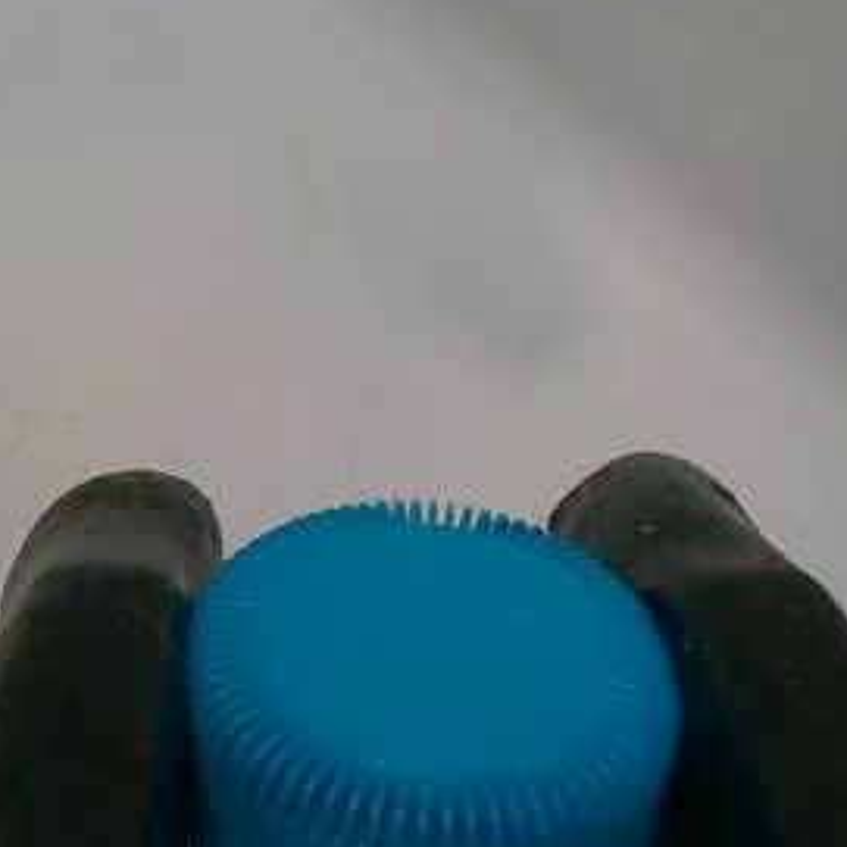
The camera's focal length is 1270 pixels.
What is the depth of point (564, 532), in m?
0.093
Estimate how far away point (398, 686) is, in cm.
7.0
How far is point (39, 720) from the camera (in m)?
0.064
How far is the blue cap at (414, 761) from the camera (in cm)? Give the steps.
Actual size ≈ 2.6 cm
Edges: (198, 761), (670, 761)
Size in pixels = 670 - 198 = 472 px
Distance from the camera = focal length × actual size / size in pixels = 1270 × 2.6 / 472 = 7.0 cm
